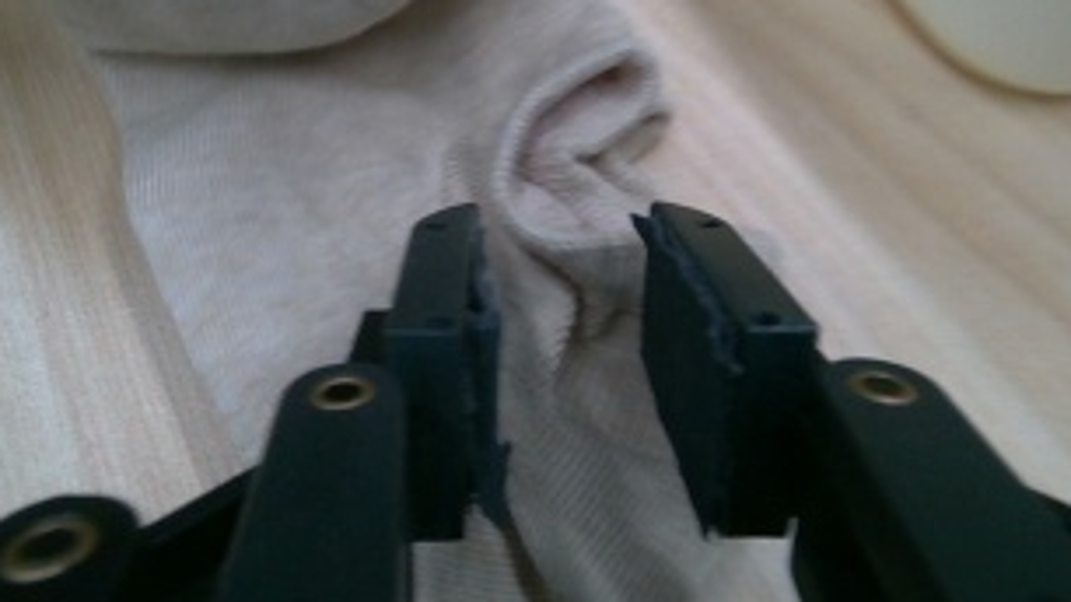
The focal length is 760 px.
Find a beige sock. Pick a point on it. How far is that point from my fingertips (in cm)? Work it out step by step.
Where the fingertips would meet: at (559, 257), depth ≈ 11.2 cm
Beige sock: at (369, 64), depth ≈ 11.7 cm
Forward = object depth - fingertip depth = 11.7 - 11.2 = 0.5 cm
Right of the fingertips ≈ -2.9 cm
Down from the fingertips ≈ -2.9 cm
Distance = √(forward² + right² + down²) = √(0.5² + (-2.9)² + (-2.9)²) = 4.1 cm
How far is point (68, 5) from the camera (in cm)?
10.6
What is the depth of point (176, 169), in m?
0.110
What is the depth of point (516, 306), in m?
0.098
